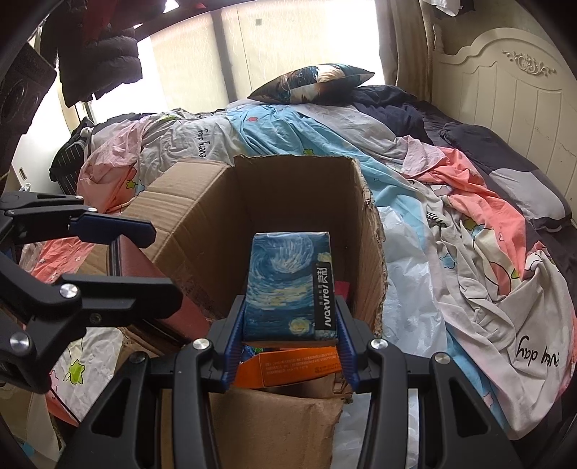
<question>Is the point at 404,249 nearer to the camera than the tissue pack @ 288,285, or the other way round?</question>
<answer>Pretty sure it's the tissue pack @ 288,285.</answer>
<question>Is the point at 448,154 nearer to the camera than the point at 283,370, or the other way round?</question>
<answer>Pretty sure it's the point at 283,370.</answer>
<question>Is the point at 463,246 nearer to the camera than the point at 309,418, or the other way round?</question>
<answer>Pretty sure it's the point at 309,418.</answer>
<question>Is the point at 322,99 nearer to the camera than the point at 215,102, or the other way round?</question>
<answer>Pretty sure it's the point at 322,99.</answer>
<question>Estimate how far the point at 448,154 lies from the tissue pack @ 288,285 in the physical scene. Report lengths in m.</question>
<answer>0.649 m</answer>
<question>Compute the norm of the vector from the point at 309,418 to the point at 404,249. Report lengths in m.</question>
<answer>0.253 m or so.</answer>
